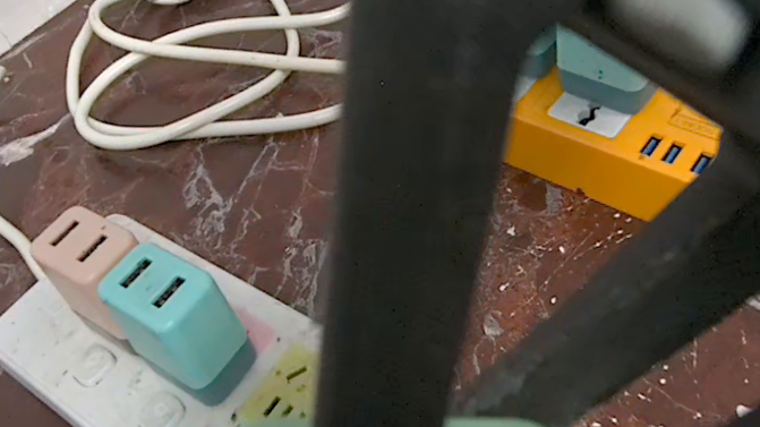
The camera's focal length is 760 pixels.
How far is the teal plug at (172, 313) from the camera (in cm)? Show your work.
Actual size ≈ 5.8 cm
Opposite edges: (123, 260), (237, 383)
Size in the image = √((237 − 123)² + (383 − 260)²) = 168 px
Distance = focal length × actual size / size in the image = 760 × 5.8 / 168 = 26.2 cm
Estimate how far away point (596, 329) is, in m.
0.09
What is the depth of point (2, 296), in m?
0.38
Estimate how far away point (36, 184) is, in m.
0.43
